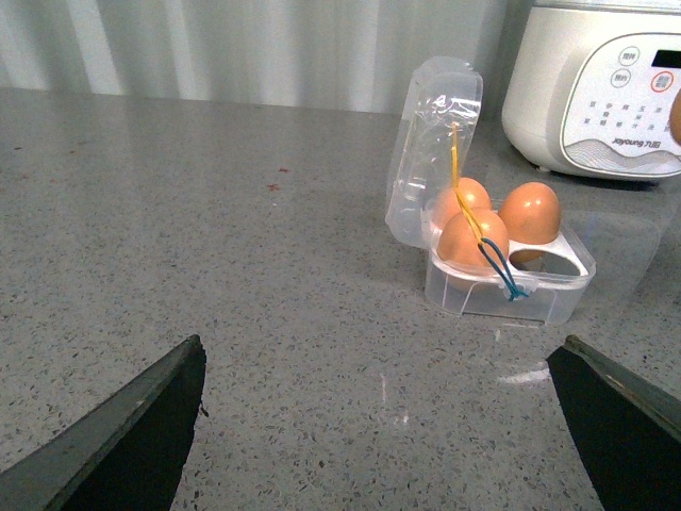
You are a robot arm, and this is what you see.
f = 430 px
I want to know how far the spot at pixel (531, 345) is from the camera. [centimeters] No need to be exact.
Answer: It's 25 centimeters away.
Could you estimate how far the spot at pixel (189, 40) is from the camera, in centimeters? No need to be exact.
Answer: Looks like 68 centimeters.
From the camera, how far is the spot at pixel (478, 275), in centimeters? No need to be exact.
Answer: The camera is 25 centimeters from the spot at pixel (478, 275).
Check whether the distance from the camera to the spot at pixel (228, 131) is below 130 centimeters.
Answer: yes
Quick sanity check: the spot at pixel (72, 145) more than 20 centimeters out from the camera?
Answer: yes
